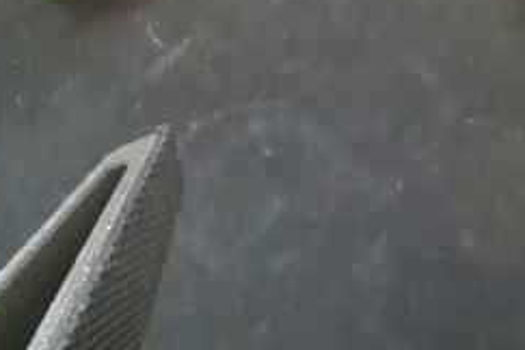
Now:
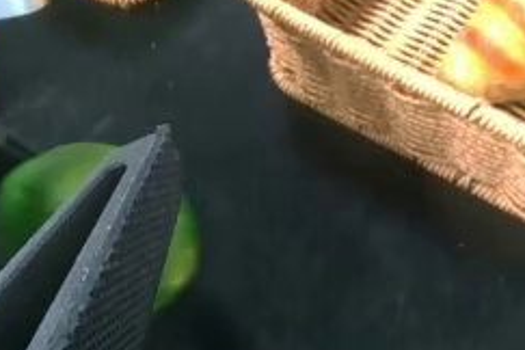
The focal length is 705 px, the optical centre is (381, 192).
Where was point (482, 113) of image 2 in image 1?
out of view
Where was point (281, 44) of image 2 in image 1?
out of view
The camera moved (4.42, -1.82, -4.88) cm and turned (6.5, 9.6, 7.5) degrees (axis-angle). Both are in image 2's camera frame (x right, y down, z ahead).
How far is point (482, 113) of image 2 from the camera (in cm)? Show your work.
In image 1: out of view, so can't triangulate
Estimated depth ≈ 27.0 cm
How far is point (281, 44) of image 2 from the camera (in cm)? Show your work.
In image 1: out of view, so can't triangulate
Estimated depth ≈ 33.2 cm
